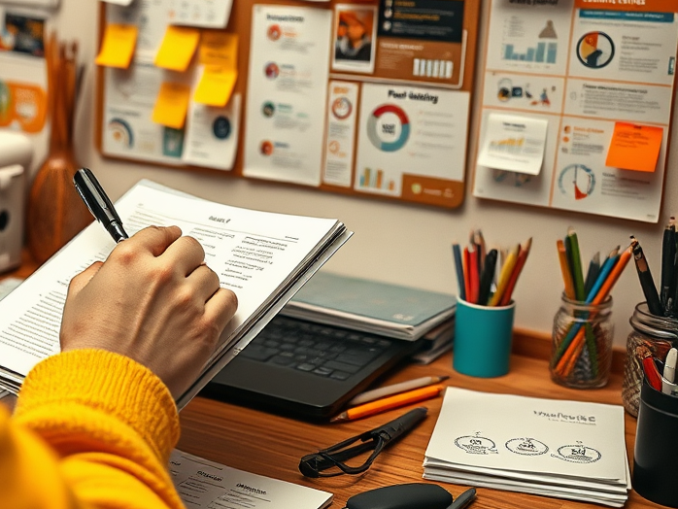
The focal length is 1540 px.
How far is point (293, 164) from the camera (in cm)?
150.4
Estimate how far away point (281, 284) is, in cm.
113.8
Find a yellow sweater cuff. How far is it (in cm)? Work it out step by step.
Position in the image: (103, 395)
Opposite edges: (29, 375), (177, 415)
Size in the image = sqrt((177 - 29)^2 + (415 - 375)^2) = 153 px
Real size ≈ 9.4 cm
Distance = focal length * real size / size in the image = 1540 * 9.4 / 153 = 94.6 cm
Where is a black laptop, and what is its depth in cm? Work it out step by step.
Position in the image: (307, 368)
Opposite edges: (204, 390), (419, 348)
Size in the image = sqrt((419 - 204)^2 + (390 - 348)^2) = 219 px
Real size ≈ 18.5 cm
Distance = focal length * real size / size in the image = 1540 * 18.5 / 219 = 130.1 cm
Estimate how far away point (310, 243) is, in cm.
117.1
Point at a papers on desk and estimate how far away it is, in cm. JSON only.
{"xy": [227, 252], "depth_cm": 119.6}
